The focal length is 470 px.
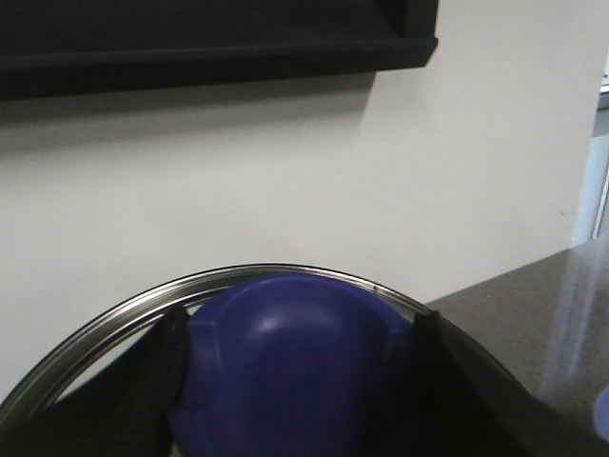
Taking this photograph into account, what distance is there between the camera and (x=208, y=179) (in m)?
0.40

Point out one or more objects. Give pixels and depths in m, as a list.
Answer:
- blue lid knob [286,372]: 0.111 m

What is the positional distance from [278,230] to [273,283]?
0.33 m

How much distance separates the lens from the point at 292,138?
16.85 inches

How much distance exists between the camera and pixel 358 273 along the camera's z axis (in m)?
0.53

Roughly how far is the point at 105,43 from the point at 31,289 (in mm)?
200

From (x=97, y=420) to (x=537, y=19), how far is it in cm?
60.1

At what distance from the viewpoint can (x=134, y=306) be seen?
6.68 inches

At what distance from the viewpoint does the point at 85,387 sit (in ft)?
0.25

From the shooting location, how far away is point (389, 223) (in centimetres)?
52.5

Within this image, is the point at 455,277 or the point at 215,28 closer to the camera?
the point at 215,28

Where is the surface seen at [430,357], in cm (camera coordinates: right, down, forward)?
(2.7, 3.2, 10.2)

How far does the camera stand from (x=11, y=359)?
37.1cm

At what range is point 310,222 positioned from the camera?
0.47 meters

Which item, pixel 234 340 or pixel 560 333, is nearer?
pixel 234 340

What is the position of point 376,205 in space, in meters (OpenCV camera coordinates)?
(0.077, -0.005, 0.506)

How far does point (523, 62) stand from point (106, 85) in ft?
1.52

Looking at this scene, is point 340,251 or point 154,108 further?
point 340,251
